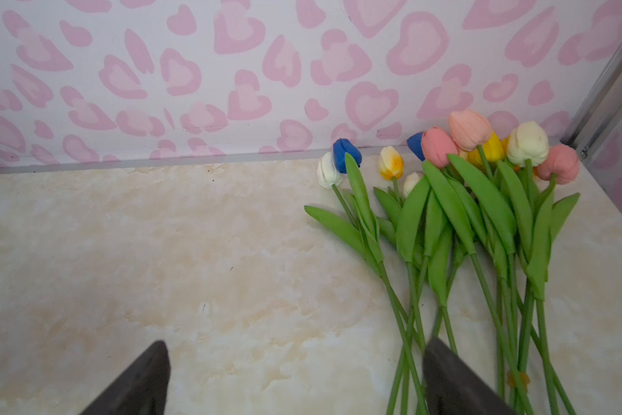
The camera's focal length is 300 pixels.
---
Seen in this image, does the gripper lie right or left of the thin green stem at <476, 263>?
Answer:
left
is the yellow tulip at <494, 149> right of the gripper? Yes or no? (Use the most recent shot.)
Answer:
Yes
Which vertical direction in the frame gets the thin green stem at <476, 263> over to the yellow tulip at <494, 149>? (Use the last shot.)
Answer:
up
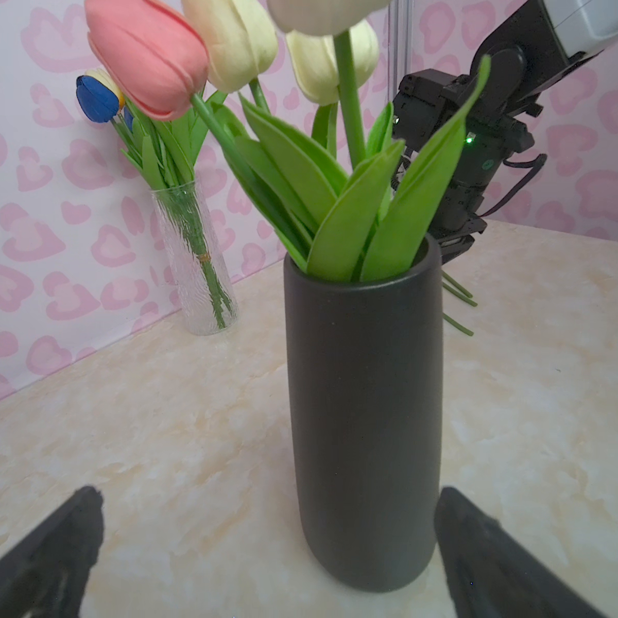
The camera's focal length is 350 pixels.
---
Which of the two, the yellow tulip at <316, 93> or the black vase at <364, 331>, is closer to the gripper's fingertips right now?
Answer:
black vase
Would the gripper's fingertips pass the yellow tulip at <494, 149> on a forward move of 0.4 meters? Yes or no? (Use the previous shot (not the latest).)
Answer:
Yes
